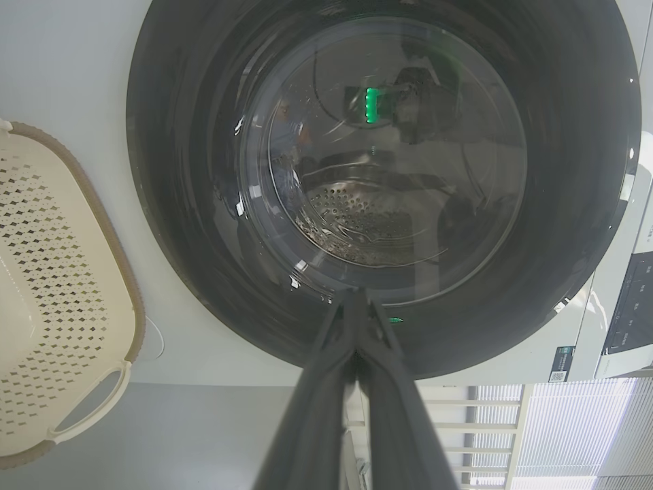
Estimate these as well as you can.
<question>How far is the door at (188, 171) to the point at (439, 98)?</question>
<answer>257 millimeters.</answer>
<question>How far into the scene is the door at (188, 171), counting from the camera?</question>
<answer>353 millimeters.</answer>
<question>What's the depth to the point at (145, 165)?</question>
<answer>351 millimeters.</answer>
<question>For this image, determine the depth of the point at (189, 58).</question>
<answer>306 millimeters.</answer>
<question>In this picture, how far from the camera is the point at (288, 58)?</question>
<answer>320 millimeters.</answer>
<question>What's the z-distance of the point at (345, 120) from the camera?</question>
<answer>336 millimeters.</answer>
<question>Please give distance of the point at (145, 165) from the point at (545, 165).</question>
<answer>392 millimeters.</answer>
